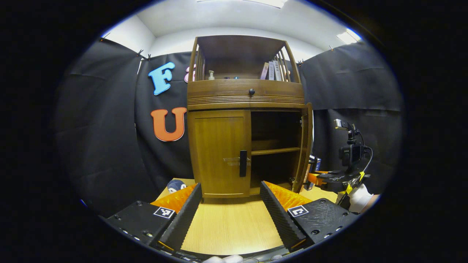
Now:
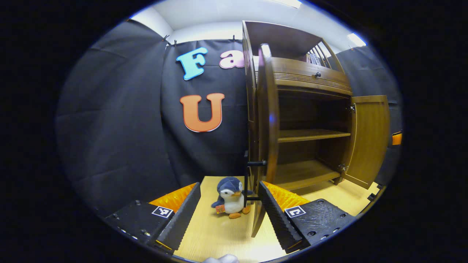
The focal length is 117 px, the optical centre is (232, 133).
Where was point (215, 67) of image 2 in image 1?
[180, 81]
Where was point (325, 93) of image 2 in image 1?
[261, 110]
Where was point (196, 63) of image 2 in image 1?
[164, 79]
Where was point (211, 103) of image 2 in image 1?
[175, 117]
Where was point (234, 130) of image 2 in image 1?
hidden
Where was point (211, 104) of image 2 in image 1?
[175, 117]
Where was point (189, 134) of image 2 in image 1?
[159, 143]
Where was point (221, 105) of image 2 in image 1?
[184, 118]
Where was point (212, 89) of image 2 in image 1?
[176, 103]
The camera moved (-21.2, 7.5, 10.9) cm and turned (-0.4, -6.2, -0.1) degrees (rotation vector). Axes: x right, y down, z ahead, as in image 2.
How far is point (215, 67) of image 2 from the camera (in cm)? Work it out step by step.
In image 1: (180, 81)
Lens distortion: too large to triangulate
Estimated depth ≈ 73.4 cm
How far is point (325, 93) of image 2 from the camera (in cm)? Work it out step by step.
In image 1: (261, 110)
Lens distortion: too large to triangulate
Estimated depth ≈ 34.7 cm
